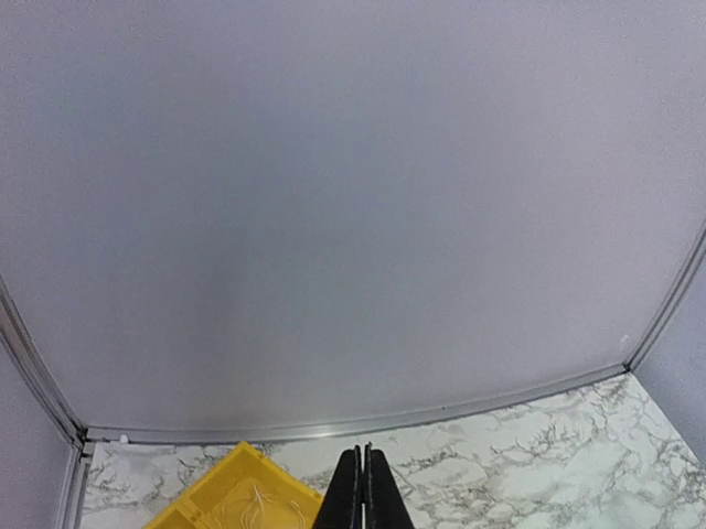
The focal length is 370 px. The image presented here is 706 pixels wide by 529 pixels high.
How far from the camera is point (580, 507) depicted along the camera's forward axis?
0.44 metres

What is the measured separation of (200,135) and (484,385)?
57.5 centimetres

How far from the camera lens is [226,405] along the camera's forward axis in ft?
1.62

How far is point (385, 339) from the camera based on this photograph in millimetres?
484

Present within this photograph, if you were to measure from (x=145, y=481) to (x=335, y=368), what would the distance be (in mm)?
336

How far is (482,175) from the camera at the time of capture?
1.242 feet

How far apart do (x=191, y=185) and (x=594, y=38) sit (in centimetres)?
45.9

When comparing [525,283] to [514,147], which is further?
[525,283]

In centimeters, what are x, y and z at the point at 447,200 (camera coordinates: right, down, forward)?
(9.4, -7.7, 38.7)

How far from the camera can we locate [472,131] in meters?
0.35

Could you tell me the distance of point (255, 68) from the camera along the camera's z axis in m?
0.27

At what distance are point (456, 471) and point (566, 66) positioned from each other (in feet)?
1.86

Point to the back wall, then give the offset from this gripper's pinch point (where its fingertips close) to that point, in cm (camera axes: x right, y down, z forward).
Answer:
(331, 165), offset (-2.8, -15.3, 24.7)

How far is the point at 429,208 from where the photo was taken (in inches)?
15.27

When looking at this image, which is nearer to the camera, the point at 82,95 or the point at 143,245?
the point at 82,95

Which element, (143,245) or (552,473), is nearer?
(143,245)

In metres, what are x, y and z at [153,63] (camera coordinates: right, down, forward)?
(-0.174, -0.176, 0.248)

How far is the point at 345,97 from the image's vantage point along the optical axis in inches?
12.02
